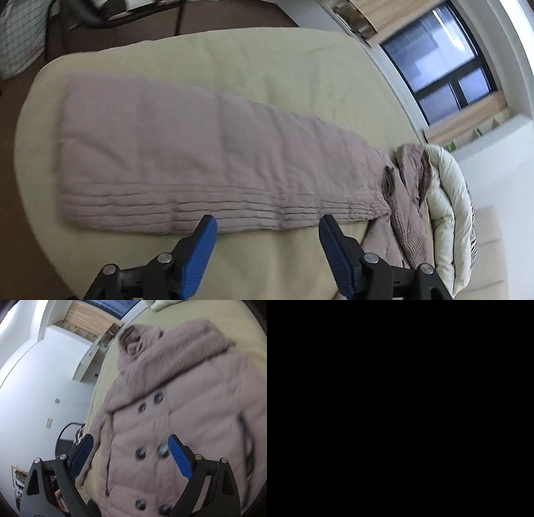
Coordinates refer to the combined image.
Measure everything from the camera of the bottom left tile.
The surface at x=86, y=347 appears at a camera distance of 206.1 centimeters.
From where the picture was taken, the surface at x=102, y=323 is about 207.6 centimeters away.
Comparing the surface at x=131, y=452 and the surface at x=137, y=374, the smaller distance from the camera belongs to the surface at x=131, y=452.
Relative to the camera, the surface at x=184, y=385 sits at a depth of 20.3 centimeters.
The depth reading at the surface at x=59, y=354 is 178.0 centimeters.
